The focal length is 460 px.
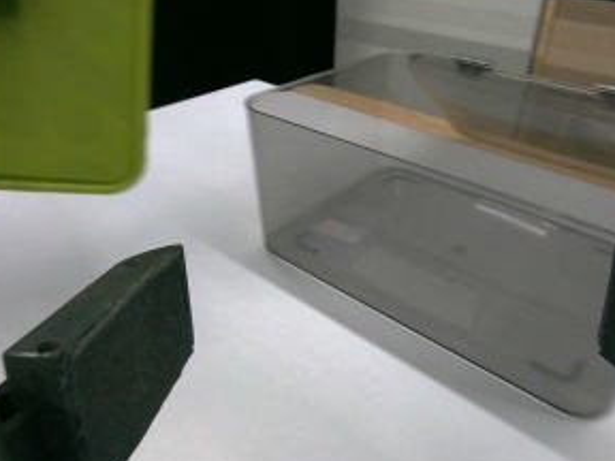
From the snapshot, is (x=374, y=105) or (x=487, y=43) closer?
(x=374, y=105)

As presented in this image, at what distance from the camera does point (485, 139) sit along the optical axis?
0.35 m

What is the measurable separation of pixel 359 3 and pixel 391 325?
1.59 meters

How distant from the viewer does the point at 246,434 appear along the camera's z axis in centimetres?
20.4

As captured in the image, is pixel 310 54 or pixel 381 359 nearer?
pixel 381 359

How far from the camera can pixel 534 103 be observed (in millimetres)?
307

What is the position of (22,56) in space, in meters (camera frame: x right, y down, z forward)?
(-0.114, -0.070, 0.200)

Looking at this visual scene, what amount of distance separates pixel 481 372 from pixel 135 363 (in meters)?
0.19

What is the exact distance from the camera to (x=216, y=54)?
4.505 feet

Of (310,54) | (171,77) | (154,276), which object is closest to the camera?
(154,276)

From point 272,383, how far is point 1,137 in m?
0.16

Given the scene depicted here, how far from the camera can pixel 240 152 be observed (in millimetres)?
444

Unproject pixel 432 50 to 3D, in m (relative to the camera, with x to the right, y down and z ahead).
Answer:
(0.415, -0.597, 1.499)

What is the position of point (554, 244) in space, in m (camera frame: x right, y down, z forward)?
(0.094, 0.005, 0.168)

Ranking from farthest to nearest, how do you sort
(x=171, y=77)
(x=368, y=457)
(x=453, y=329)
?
(x=171, y=77), (x=453, y=329), (x=368, y=457)

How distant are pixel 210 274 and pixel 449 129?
0.707 feet

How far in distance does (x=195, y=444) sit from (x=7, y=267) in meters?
0.19

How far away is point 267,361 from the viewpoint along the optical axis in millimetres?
237

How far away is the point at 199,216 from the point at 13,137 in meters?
0.16

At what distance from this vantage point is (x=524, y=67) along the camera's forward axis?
131.2 centimetres

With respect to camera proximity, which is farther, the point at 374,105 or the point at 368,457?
the point at 374,105

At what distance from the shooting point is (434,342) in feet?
0.79

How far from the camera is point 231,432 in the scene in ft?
0.67
